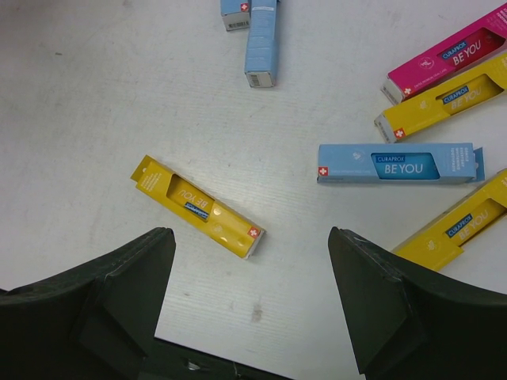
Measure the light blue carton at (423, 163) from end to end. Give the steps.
Physical span: about 17.1 cm
Edges: (318, 163), (483, 163)
Span in pixels = 483 - 318 = 165 px
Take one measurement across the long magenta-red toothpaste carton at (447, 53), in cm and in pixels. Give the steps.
Physical span: about 3.8 cm
Edges: (441, 42), (459, 71)
Span in pixels = sqrt((459 - 441)^2 + (71 - 42)^2) = 34 px
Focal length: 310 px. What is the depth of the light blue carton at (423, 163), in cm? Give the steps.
Distance = focal length * physical span / span in pixels = 310 * 17.1 / 165 = 32.1 cm
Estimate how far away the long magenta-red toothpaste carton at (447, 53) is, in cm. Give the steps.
Distance = focal length * physical span / span in pixels = 310 * 3.8 / 34 = 34.6 cm
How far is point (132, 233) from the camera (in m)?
0.40
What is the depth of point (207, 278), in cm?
37.0
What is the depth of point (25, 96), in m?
0.47
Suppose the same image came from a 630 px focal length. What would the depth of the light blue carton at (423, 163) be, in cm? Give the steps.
Distance = focal length * physical span / span in pixels = 630 * 17.1 / 165 = 65.3 cm
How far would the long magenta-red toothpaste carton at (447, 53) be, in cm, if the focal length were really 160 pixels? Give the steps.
Distance = focal length * physical span / span in pixels = 160 * 3.8 / 34 = 17.9 cm
